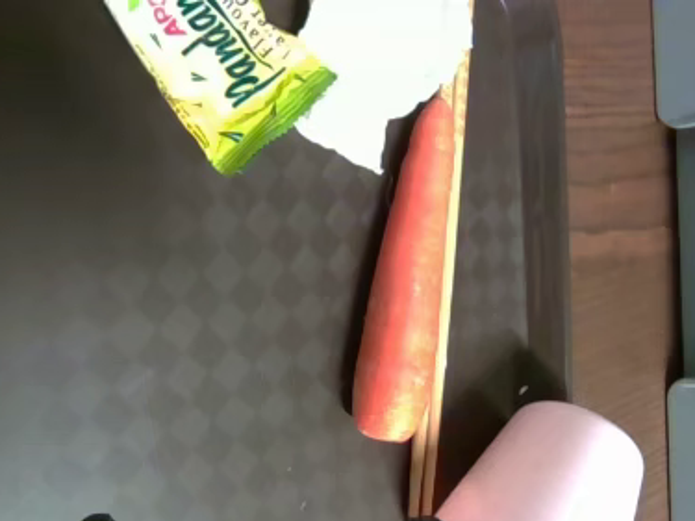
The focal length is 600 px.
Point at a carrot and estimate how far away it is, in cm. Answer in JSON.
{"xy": [399, 342], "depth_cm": 22.9}
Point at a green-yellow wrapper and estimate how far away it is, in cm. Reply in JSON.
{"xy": [243, 80], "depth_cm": 20.8}
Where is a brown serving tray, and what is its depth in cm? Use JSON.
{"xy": [82, 286], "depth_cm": 19.1}
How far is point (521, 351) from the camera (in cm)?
29.6
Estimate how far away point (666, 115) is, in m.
0.344
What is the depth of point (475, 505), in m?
0.232
